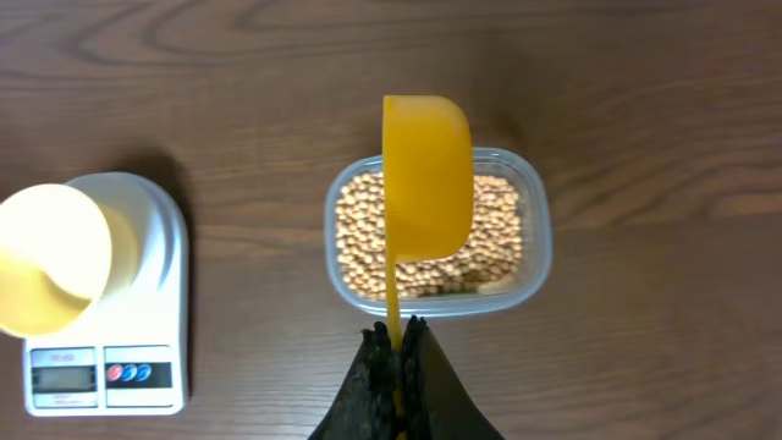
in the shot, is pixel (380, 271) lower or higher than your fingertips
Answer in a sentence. Pixel (380, 271) is higher in the shot.
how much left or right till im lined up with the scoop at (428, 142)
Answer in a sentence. It comes to 1.1 centimetres right.
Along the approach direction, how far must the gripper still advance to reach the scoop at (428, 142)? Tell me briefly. Close to 3.6 centimetres.
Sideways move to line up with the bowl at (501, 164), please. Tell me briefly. Maybe 8.3 centimetres right.
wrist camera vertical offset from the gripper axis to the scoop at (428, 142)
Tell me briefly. 4.5 centimetres up.
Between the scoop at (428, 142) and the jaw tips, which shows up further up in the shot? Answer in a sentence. In the shot, the scoop at (428, 142) appears further up.
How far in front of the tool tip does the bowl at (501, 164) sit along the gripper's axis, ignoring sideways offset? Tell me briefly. Estimated 21.2 centimetres.
